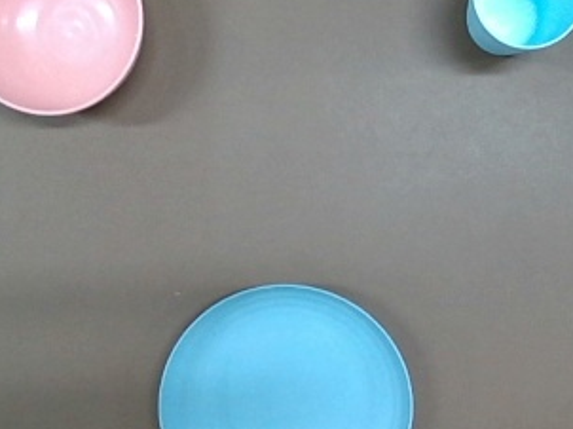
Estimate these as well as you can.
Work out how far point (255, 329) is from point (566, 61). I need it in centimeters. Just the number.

31.8

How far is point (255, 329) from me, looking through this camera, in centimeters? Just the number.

58.4

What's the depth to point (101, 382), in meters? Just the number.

0.596

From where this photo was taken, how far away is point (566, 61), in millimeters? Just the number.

558

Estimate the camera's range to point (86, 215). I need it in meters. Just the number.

0.593

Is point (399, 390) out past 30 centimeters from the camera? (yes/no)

yes

